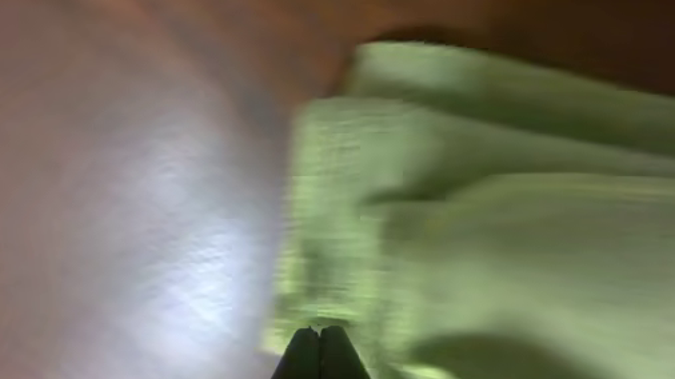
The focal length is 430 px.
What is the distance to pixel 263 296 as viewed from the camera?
16.5 cm

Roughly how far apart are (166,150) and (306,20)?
0.067 meters

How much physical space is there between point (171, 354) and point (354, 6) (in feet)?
0.504

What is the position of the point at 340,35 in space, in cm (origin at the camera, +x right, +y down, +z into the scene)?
(0.1, -4.8, 13.7)

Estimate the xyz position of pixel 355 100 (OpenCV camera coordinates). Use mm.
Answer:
(5, -28, 139)

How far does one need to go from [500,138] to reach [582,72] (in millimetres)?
30

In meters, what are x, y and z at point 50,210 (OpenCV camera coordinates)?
(-0.116, 0.008, 0.166)

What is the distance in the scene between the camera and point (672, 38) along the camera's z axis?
12.8 cm

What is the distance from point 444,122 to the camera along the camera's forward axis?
0.443ft

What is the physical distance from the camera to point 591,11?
5.06 inches

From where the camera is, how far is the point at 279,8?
13.7cm

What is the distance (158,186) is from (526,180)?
0.126 meters

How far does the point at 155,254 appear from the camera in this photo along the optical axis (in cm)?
16.6

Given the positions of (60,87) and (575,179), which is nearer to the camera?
(575,179)

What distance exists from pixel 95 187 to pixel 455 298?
13.8 centimetres

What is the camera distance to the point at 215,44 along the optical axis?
0.467 ft

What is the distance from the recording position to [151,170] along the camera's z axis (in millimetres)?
157

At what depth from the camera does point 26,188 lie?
165mm

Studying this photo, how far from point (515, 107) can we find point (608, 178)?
34 millimetres

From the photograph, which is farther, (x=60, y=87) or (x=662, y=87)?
(x=60, y=87)
